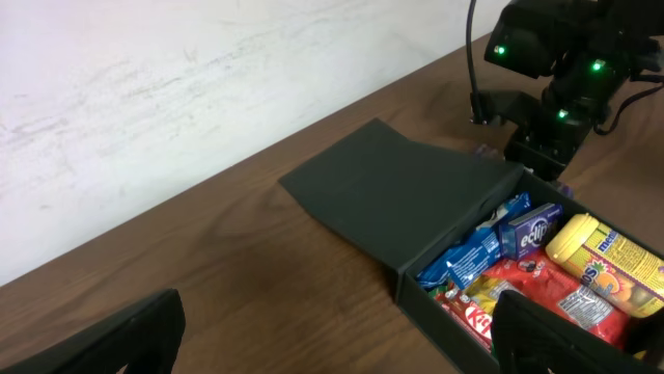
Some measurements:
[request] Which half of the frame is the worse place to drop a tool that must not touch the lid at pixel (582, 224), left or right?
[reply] right
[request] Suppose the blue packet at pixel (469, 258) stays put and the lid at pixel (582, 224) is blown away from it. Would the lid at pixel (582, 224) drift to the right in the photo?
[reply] yes
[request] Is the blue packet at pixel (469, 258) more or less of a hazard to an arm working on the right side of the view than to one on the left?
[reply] more
